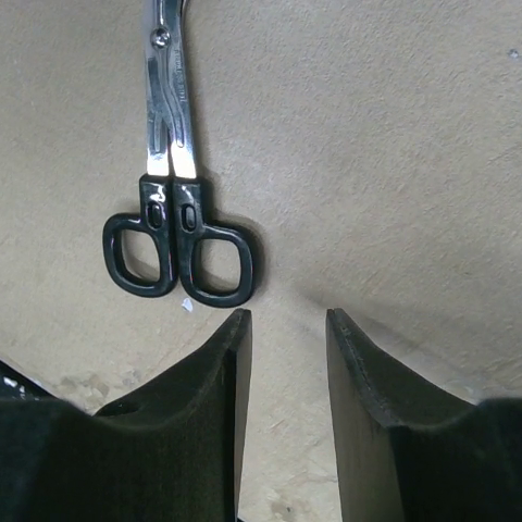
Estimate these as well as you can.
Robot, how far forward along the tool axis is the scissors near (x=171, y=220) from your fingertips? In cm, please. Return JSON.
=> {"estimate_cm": 3.7}
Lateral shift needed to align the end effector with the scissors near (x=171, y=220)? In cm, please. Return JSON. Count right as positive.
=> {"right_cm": -4.2}
